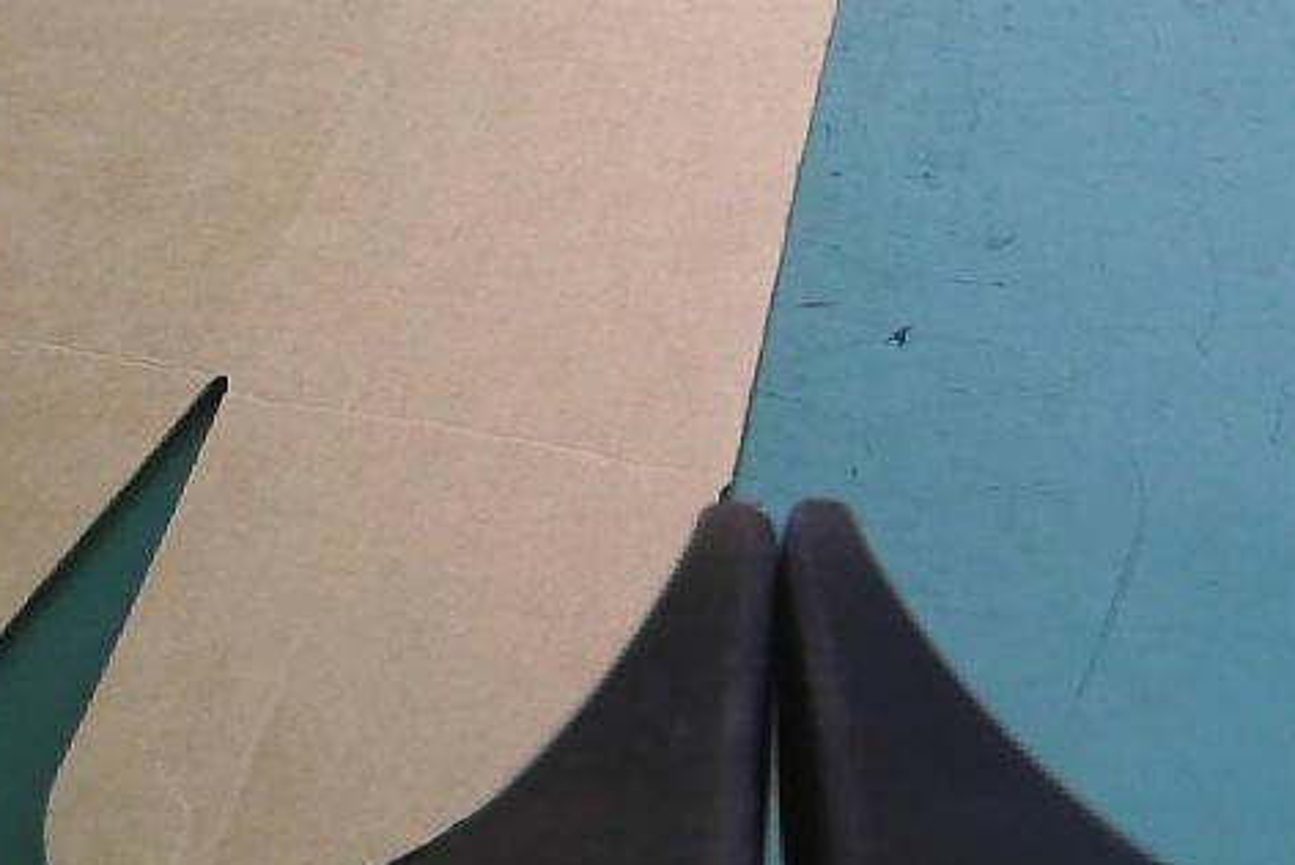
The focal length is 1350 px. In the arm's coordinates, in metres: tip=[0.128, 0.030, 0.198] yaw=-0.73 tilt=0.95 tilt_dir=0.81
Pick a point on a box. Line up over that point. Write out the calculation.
Box: at (344, 86)
Where the gripper would land: (720, 854)
Error right in the image ≈ -0.089 m
Error up in the image ≈ 0.158 m
Image right, in the arm's axes = (cos(yaw), sin(yaw)) = (cos(-0.73), sin(-0.73)) = (0.745, -0.667)
Image up, in the arm's axes = (-sin(yaw), cos(yaw)) = (0.667, 0.745)
Move = error right × image right + error up × image up = -0.089 × (0.745, -0.667) + 0.158 × (0.667, 0.745) = (0.039, 0.177) m
New position = tip + move = (0.128, 0.030) + (0.039, 0.177) = (0.167, 0.207) m
Length of the move = √(0.039² + 0.177²) = 0.181 m
Lined up to begin with (within 0.02 m)? 0.181 ≥ 0.02, so no
